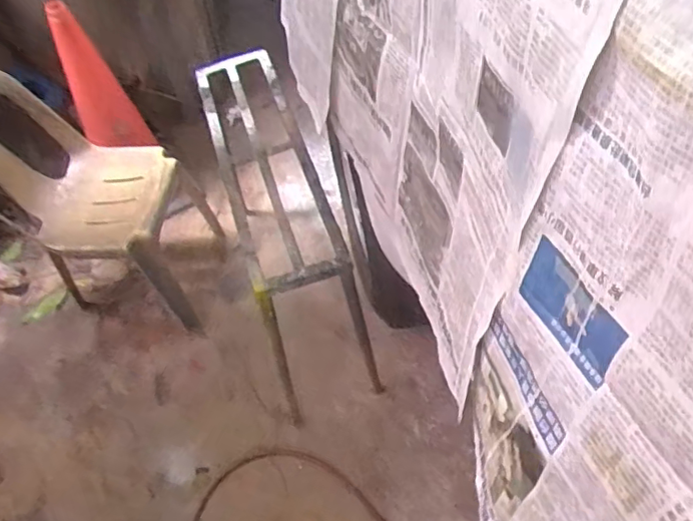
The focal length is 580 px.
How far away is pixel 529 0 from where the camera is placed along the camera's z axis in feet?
1.269

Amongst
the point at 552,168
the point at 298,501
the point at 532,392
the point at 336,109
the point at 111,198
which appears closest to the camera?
the point at 552,168

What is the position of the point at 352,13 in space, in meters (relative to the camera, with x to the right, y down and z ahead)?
(0.008, -0.345, 0.812)

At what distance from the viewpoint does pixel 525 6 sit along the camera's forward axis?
39.2 cm

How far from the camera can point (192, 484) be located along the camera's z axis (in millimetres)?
1548

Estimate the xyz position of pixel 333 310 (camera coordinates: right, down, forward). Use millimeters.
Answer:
(-39, 154, 1803)

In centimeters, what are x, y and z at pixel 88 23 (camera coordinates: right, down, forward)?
(-88.4, -81.2, 199.4)

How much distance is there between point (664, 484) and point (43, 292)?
6.511 ft

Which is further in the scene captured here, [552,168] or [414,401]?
[414,401]

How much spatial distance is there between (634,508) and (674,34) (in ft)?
0.919

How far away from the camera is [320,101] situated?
104.5 cm

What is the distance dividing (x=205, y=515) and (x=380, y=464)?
0.473 m

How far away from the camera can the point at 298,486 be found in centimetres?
154.2

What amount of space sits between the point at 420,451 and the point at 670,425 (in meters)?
1.296

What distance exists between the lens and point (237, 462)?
1.581 metres

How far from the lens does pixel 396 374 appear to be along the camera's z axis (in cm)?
166.4

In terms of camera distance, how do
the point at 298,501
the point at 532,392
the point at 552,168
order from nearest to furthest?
the point at 552,168 < the point at 532,392 < the point at 298,501

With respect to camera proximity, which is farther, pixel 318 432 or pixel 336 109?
pixel 318 432

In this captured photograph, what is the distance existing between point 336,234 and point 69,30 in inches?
49.57

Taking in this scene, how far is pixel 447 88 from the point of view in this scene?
1.918 feet

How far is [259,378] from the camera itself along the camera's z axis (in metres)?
1.710

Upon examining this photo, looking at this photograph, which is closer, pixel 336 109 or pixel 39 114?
pixel 336 109

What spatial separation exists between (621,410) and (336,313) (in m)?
1.444
